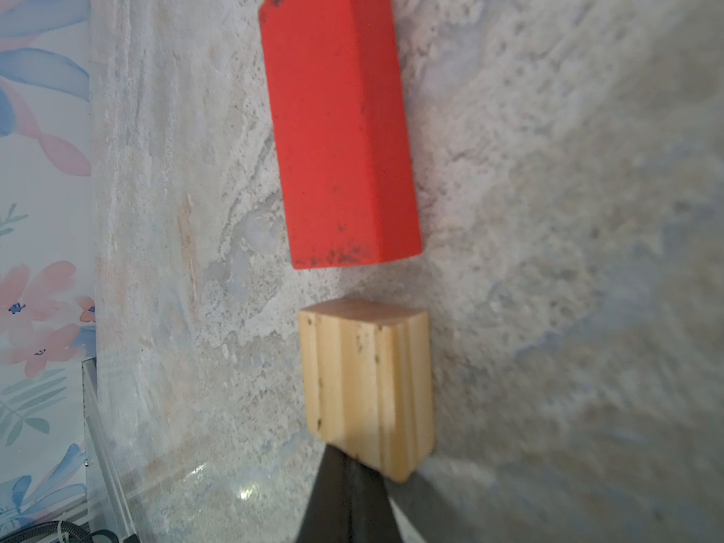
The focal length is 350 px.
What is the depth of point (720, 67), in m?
0.045
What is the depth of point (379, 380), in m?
0.072
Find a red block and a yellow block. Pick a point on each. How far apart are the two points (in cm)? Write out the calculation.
Red block: at (328, 34), depth ≈ 7.0 cm
Yellow block: at (366, 343), depth ≈ 7.3 cm
Difference in the image plane ≈ 5.9 cm
Depth difference = 7.3 − 7.0 = 0.3 cm
Straight-line distance = √(difference in the image plane² + depth difference²) = √(5.9² + 0.3²) = 5.9 cm
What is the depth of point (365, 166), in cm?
6.8
